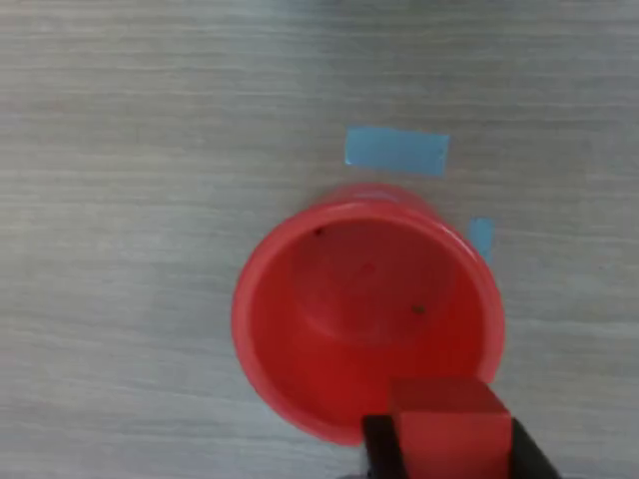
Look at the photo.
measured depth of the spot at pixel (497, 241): 27 centimetres
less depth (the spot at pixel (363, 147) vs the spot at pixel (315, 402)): the spot at pixel (315, 402)
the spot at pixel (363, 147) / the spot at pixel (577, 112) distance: 9 centimetres
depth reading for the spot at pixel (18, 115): 28 centimetres
